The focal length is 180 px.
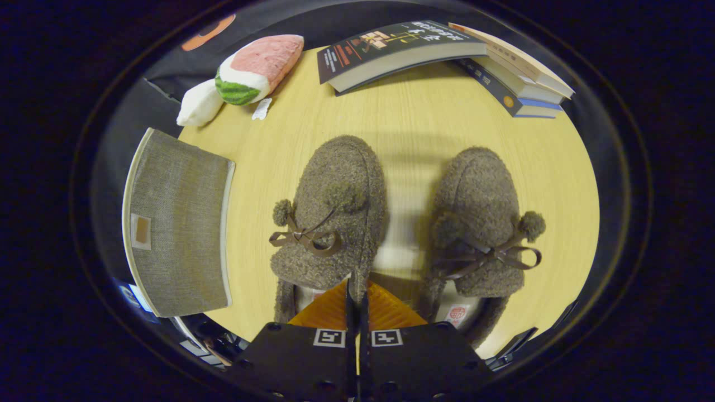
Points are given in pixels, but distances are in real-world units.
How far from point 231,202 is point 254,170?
0.07 metres

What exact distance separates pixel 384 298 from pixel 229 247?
234mm

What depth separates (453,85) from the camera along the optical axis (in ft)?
0.64

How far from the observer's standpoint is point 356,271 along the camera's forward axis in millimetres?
122

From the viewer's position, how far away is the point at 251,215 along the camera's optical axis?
0.674 ft

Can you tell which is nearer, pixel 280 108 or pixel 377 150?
pixel 377 150

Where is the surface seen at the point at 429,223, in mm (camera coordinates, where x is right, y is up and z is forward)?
(64, -21, 165)

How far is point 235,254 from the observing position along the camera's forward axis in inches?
7.93

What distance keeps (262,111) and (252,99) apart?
0.04m

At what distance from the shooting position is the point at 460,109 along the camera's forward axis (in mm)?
185

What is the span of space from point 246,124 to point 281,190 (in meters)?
0.20

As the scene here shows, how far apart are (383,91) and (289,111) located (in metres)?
0.15

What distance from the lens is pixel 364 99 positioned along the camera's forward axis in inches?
8.42

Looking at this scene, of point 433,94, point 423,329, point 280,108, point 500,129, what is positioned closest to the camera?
point 423,329

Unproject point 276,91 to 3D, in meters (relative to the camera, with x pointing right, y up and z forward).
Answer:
(-0.174, 0.258, 0.258)

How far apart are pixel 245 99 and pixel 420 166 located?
29.2cm

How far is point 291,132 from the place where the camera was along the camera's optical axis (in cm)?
22.3

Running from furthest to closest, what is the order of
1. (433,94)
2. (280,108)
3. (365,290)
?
(280,108), (433,94), (365,290)

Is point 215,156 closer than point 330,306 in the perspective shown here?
No

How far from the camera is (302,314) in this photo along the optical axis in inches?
3.19

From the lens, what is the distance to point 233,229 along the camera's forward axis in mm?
209

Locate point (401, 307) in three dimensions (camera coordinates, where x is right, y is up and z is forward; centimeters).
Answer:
(2.4, -7.5, 9.3)

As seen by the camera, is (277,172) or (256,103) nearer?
(277,172)
